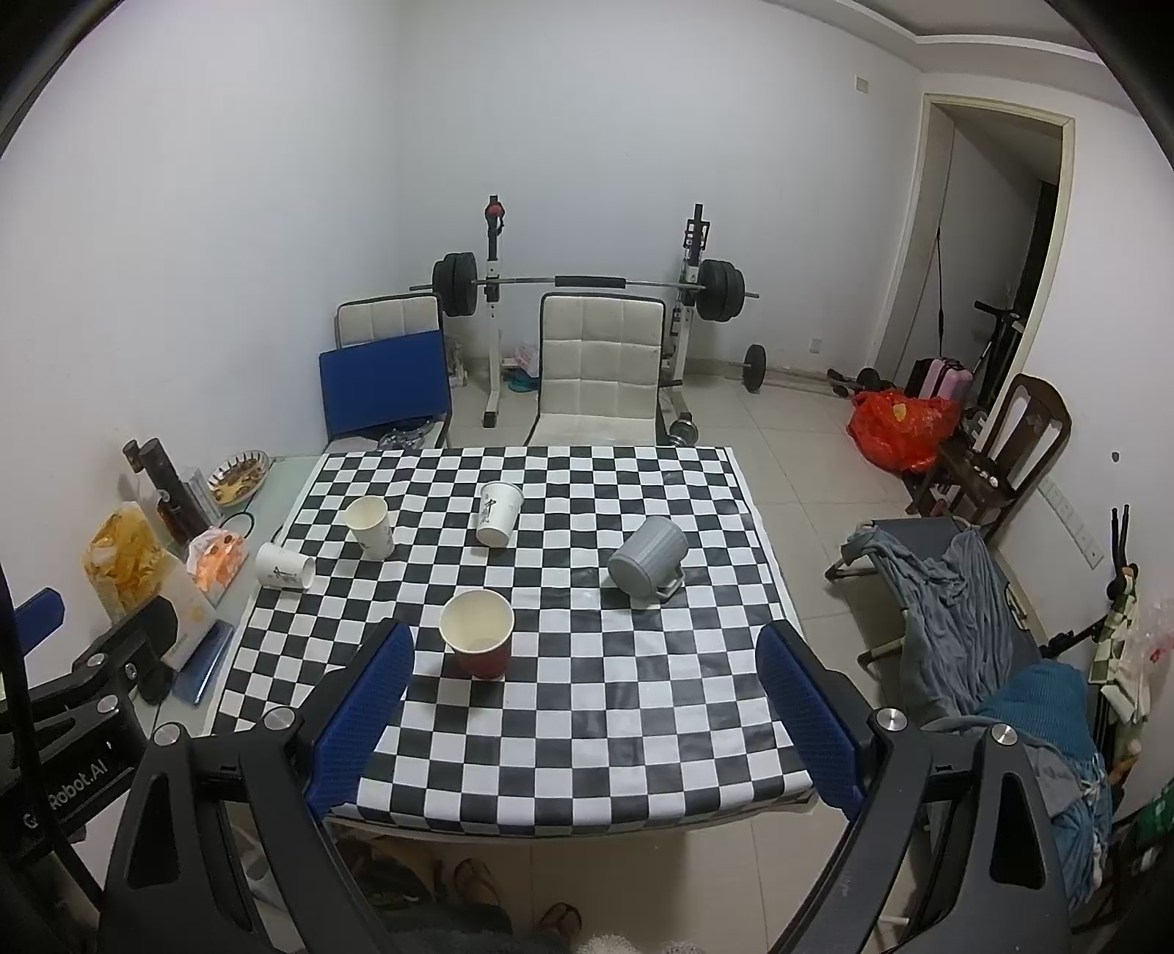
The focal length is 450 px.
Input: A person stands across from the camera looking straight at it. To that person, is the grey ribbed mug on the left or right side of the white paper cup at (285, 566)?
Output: left
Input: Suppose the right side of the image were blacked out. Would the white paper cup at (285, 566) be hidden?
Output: no
